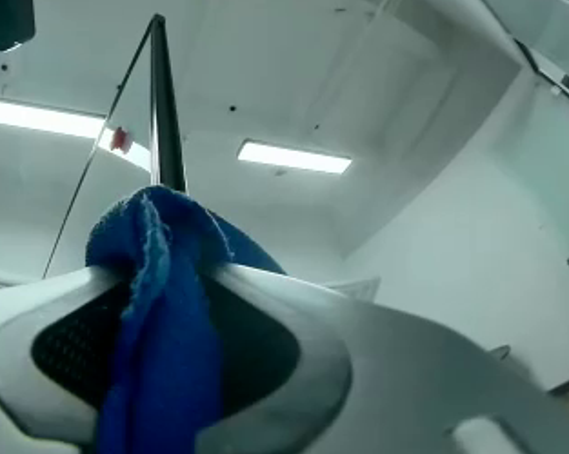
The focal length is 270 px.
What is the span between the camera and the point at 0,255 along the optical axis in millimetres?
1736

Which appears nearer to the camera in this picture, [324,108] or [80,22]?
[80,22]

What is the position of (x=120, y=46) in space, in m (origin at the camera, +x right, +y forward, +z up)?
(-1.162, 1.501, 1.328)

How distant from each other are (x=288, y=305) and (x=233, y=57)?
7.708 feet

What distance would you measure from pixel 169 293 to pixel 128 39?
7.311ft

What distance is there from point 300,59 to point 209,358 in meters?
2.579

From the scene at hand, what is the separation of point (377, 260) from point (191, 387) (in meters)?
3.499

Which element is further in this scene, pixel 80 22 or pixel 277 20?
pixel 277 20

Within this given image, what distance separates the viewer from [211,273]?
0.097m

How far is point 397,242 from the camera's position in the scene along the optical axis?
126.57 inches

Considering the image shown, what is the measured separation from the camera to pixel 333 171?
266.7 centimetres

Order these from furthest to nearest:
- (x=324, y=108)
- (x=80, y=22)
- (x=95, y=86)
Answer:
(x=324, y=108) → (x=95, y=86) → (x=80, y=22)

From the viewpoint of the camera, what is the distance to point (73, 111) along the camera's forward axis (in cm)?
129.0

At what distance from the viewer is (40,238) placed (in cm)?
206.2

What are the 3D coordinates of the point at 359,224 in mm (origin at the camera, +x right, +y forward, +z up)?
(892, 3588, 14)

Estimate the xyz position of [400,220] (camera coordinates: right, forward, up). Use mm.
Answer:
(1248, 3185, 26)

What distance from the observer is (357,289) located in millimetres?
3424

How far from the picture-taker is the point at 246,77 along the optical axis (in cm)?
215.0

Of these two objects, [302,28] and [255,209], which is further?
[255,209]

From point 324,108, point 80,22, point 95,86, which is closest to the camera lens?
point 80,22

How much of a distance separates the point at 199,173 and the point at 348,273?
2.177m

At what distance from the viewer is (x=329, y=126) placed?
297.8cm

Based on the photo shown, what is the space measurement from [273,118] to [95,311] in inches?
109.83
